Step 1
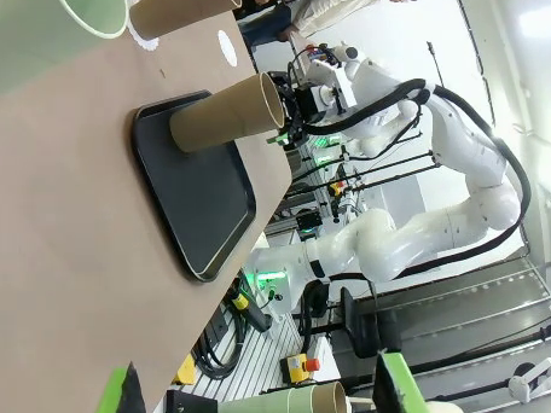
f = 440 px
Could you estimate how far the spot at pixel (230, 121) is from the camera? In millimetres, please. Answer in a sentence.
Seen from the camera, the spot at pixel (230, 121) lies at a depth of 603 mm.
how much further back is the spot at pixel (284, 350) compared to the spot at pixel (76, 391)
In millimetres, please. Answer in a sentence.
The spot at pixel (284, 350) is more remote from the camera than the spot at pixel (76, 391) by 875 mm.
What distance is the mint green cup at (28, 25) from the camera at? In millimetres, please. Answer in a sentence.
The camera's distance to the mint green cup at (28, 25) comes out to 231 mm.
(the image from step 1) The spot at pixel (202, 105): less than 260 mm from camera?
No
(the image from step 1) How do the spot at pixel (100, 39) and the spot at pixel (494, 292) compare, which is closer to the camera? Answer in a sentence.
Of the spot at pixel (100, 39) and the spot at pixel (494, 292), the lower depth value goes to the spot at pixel (100, 39).
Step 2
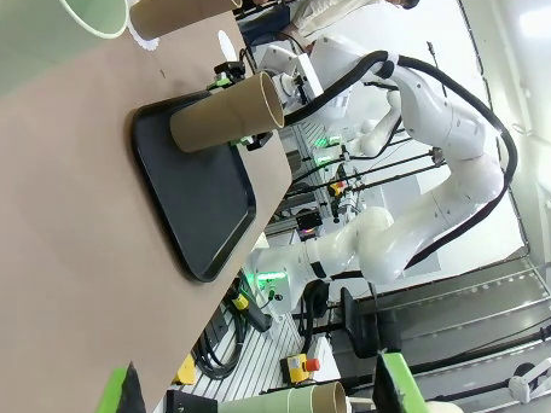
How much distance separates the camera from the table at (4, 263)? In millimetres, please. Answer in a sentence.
From the look of it, the table at (4, 263) is 309 mm from the camera.
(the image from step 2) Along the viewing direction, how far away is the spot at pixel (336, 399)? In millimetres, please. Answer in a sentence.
The camera sees the spot at pixel (336, 399) at a depth of 754 mm.
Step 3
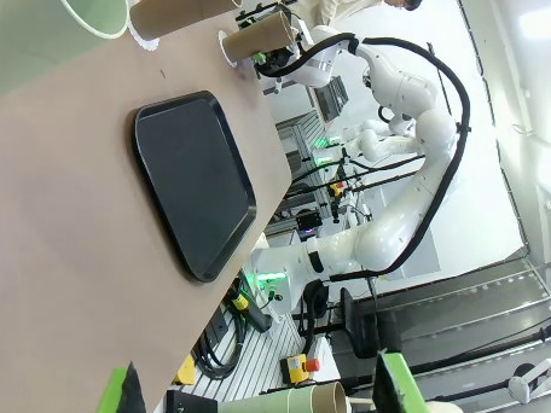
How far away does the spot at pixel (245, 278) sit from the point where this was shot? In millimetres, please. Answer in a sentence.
The spot at pixel (245, 278) sits 1087 mm from the camera.
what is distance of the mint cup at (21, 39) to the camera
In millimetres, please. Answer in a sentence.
From the lens, the mint cup at (21, 39) is about 239 mm away.
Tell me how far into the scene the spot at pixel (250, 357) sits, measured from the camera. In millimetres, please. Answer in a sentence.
From the viewpoint of this photo, the spot at pixel (250, 357) is 1014 mm away.
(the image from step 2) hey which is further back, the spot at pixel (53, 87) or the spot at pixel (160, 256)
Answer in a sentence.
Between the spot at pixel (53, 87) and the spot at pixel (160, 256), the object deeper in the scene is the spot at pixel (160, 256).
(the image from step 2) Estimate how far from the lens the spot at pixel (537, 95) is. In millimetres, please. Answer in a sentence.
In camera coordinates, the spot at pixel (537, 95) has a depth of 3082 mm.
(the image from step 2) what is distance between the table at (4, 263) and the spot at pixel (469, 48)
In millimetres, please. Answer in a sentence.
The Euclidean distance from the table at (4, 263) to the spot at pixel (469, 48) measures 3560 mm.
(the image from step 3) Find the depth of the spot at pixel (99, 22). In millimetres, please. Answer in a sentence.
Along the camera's viewing axis, the spot at pixel (99, 22) is 286 mm out.
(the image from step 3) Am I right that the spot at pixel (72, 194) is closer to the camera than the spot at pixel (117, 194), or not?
Yes
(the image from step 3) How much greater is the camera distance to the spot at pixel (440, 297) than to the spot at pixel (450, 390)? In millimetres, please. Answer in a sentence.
Along the depth axis, the spot at pixel (440, 297) lies beyond the spot at pixel (450, 390) by 997 mm.
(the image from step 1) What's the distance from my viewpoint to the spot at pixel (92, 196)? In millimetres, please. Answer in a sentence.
The distance from the camera to the spot at pixel (92, 196) is 441 mm.
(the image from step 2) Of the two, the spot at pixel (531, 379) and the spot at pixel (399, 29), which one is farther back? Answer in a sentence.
Ranking the spot at pixel (531, 379) and the spot at pixel (399, 29) by depth, the farther comes out as the spot at pixel (399, 29).
